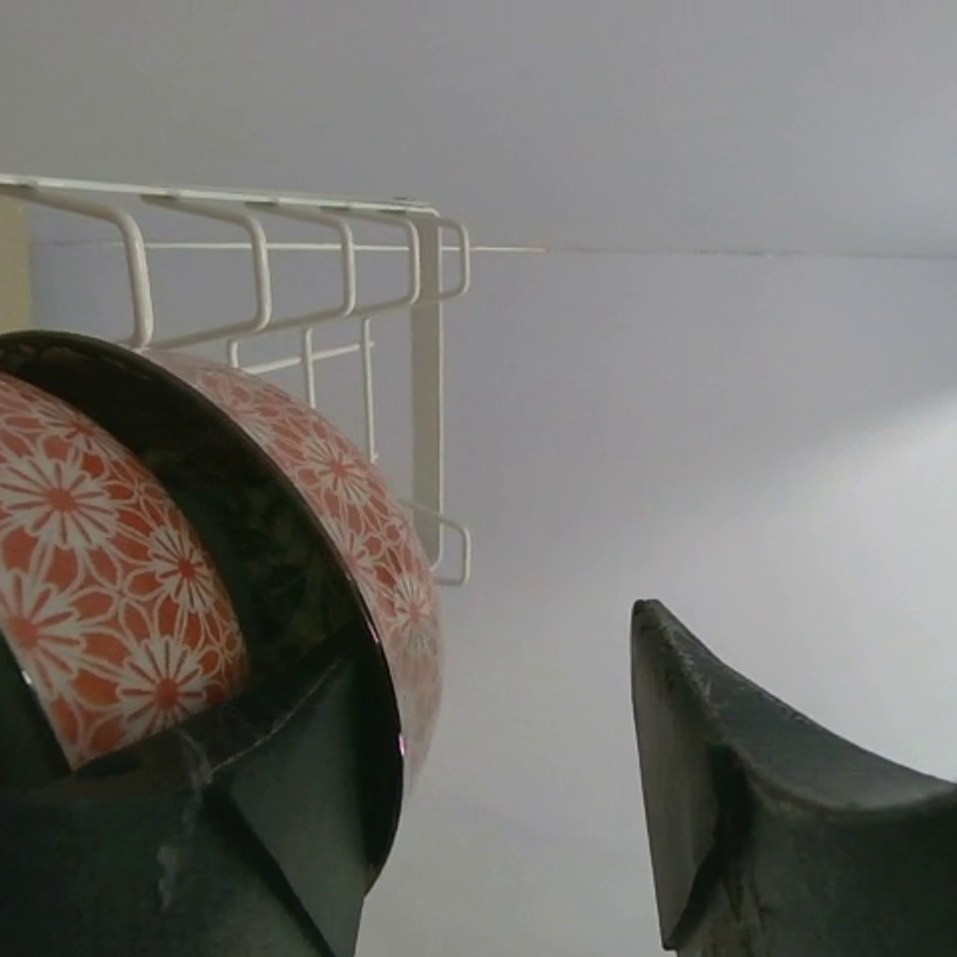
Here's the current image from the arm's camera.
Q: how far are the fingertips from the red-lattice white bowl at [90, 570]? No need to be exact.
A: Around 8 cm
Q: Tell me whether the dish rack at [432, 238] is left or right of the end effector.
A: Left
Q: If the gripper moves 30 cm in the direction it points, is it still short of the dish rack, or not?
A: No
